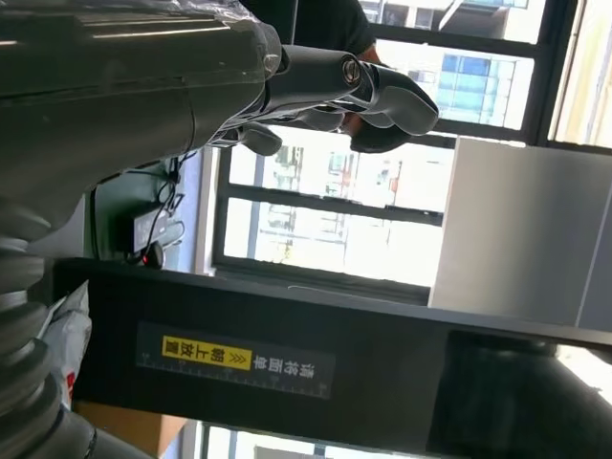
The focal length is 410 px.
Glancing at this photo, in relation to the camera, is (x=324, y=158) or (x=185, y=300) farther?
(x=324, y=158)

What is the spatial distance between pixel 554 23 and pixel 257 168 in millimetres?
1643

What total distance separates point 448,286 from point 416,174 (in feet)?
2.08

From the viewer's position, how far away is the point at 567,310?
177.3 centimetres

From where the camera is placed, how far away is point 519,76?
1989mm

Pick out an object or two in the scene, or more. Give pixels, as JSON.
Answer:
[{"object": "windows", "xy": [342, 229]}]

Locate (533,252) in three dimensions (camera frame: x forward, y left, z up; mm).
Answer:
(1794, -1026, -106)

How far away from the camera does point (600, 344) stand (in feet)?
1.15

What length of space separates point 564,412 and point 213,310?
1.136 ft

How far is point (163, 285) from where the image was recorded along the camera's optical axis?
41.7cm

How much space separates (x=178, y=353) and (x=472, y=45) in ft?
7.08

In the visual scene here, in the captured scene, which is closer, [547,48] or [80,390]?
[80,390]

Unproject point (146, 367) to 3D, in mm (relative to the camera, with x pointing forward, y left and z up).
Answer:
(430, 163, -142)

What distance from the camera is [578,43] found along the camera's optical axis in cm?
184.5

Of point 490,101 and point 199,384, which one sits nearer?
point 199,384

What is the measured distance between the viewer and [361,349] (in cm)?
39.1

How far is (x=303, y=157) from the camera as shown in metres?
2.26

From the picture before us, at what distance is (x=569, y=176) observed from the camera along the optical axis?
173.2 centimetres
